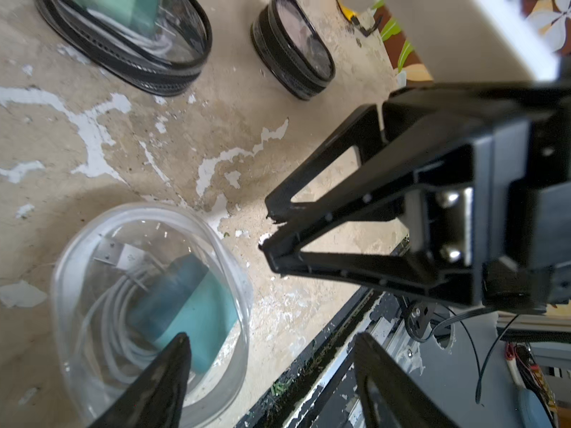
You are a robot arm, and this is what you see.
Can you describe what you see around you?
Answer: I see a worn beige surface with patches of peeling paint, holding a clear round container with a teal item and a white cable inside. Two black-rimmed clear containers sit farther back, and a large black gripper reaches in from the right. Cables and other clutter are visible beyond the edge of the surface.
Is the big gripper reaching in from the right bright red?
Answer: No, it's black.
Which lies at a shorter distance from the camera: the spot at (72, 410) or the spot at (460, 186)? Reply in plain English.
Answer: That's the spot at (460, 186).
Order the spot at (151, 402) and the black-rimmed pouch located at (140, 55) by distance to the camera: which is closest? Reply in plain English.
Answer: The spot at (151, 402), it seems.
